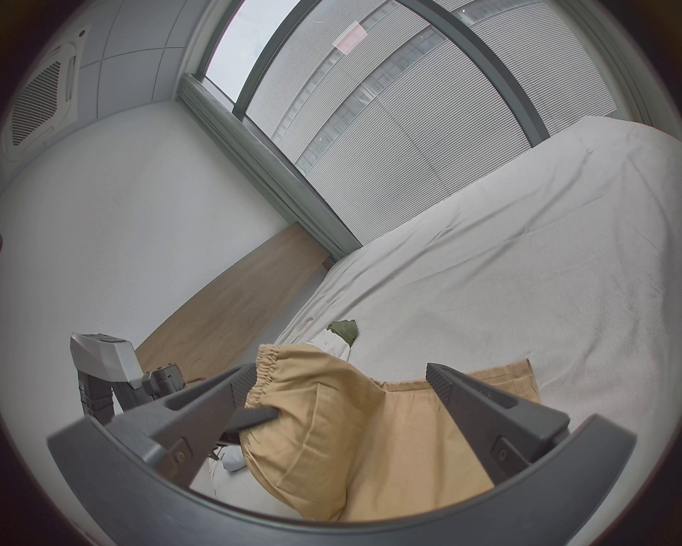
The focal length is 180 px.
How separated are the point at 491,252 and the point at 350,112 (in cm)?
114.0

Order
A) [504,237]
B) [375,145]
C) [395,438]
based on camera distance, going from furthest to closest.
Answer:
[375,145] → [504,237] → [395,438]

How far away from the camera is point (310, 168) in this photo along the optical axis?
1262mm

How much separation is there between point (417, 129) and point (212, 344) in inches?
62.40

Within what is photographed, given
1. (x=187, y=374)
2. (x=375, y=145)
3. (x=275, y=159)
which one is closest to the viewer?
(x=187, y=374)

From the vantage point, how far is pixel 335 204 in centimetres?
134.2

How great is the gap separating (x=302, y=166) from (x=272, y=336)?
121.7 cm

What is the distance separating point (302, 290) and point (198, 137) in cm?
166.0

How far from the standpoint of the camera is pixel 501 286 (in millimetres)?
264

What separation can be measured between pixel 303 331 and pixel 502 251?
753 mm

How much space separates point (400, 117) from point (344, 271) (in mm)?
973

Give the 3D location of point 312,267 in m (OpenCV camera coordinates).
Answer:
(-0.204, -0.051, 1.353)

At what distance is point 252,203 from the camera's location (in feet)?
4.276

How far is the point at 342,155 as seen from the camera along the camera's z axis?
1101mm

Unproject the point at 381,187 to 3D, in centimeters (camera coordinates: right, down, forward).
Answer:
(26.8, -56.2, 111.5)

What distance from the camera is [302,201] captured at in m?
1.268

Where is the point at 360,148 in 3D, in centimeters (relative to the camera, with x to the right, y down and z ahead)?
(12.7, -79.6, 102.8)

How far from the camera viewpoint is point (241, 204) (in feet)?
4.075

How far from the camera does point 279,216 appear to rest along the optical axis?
56.34 inches

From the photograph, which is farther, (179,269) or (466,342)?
(179,269)

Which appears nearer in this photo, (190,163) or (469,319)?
(469,319)

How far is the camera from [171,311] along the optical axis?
0.740 meters

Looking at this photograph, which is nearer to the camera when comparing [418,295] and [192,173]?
[418,295]
